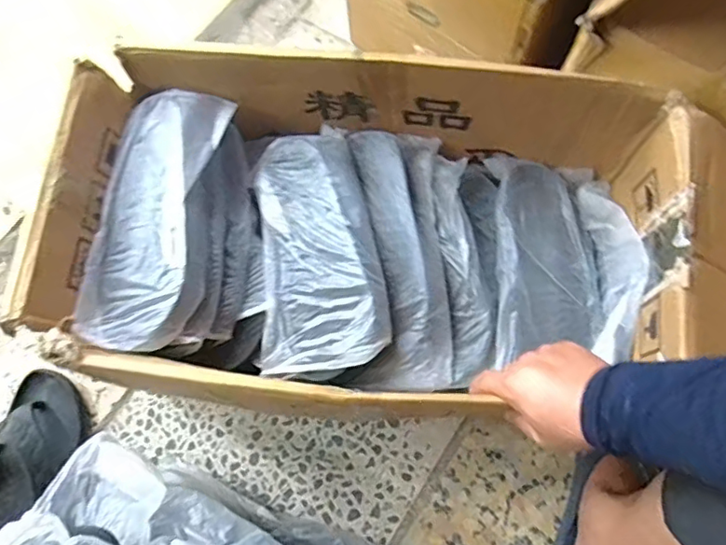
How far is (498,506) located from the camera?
0.729 m

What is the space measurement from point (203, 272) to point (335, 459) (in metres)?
0.324

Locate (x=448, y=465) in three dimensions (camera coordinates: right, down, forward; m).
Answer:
(0.115, 0.257, 0.746)

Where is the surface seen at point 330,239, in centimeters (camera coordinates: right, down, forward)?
(-3.7, -3.8, 63.6)

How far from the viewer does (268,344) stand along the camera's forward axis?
63.4 cm

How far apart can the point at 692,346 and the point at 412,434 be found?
1.290 feet

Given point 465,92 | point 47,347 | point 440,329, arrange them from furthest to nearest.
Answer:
1. point 440,329
2. point 465,92
3. point 47,347

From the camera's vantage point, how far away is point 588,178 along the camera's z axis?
26.99 inches

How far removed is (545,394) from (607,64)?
38.8cm

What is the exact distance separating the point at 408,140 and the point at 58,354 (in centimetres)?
44.0

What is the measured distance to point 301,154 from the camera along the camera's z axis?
2.182 feet

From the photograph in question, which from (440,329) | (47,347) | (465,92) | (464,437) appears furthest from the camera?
(464,437)

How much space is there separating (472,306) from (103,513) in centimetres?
45.9

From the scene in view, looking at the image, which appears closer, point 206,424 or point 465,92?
point 465,92

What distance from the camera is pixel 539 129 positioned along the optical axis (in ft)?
2.077

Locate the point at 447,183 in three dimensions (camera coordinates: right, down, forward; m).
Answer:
(0.107, -0.112, 0.694)

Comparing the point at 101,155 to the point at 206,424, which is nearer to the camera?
the point at 101,155

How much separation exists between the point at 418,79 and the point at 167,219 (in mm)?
306

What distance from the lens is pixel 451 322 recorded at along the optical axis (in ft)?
2.183

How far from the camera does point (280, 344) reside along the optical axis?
0.631 m

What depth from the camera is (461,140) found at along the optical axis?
2.213ft

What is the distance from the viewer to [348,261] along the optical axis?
2.045 feet

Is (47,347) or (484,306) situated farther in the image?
(484,306)
